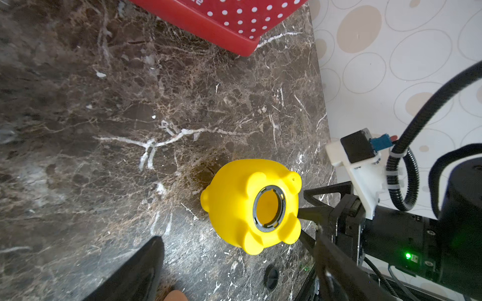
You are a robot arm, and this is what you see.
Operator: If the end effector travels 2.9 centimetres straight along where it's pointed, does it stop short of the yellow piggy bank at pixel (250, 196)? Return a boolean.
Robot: True
